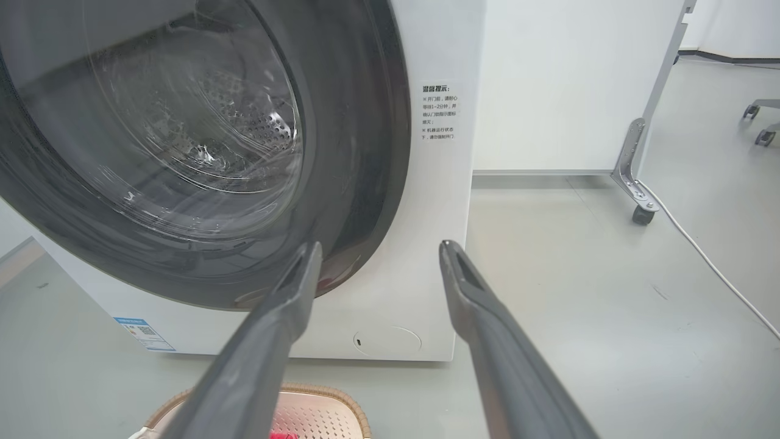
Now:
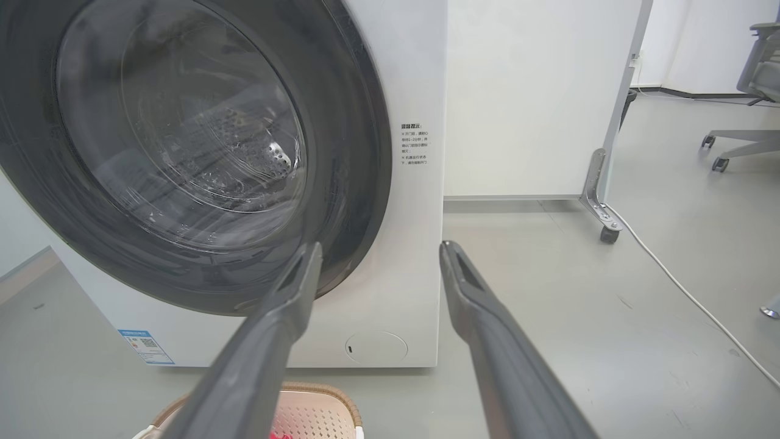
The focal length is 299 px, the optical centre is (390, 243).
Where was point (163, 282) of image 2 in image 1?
[151, 273]
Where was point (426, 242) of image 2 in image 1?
[448, 227]
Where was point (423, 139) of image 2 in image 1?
[450, 107]
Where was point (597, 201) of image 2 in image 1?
[631, 177]
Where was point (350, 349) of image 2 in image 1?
[358, 342]
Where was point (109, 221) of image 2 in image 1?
[85, 205]
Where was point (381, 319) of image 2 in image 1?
[393, 313]
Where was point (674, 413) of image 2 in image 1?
[711, 418]
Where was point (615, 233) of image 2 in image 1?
[650, 213]
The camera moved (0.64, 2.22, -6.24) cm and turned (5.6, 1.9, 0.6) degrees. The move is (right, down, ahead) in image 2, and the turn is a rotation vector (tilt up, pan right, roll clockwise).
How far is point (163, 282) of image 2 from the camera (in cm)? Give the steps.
Same point in image 1: (151, 273)
Lens distortion: small
Corrected for the turn = (151, 273) rotated by (-5.6, -1.9, -0.6) degrees = (131, 307)
Disparity in x = 131 - 163 = -32 px
Pixels from centre = 131 - 390 = -259 px
Depth = (focal length * move right - pixels from centre * move ahead) / disparity = (299 * 0.64 - (-259) * (-6.24)) / (-32) = (191.36 - 1616.16) / (-32) = -1424.8 / (-32) = 44.5 cm
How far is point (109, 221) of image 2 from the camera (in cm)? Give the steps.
Same point in image 1: (85, 205)
Lens distortion: too large to triangulate
Depth ~ 40.1 cm
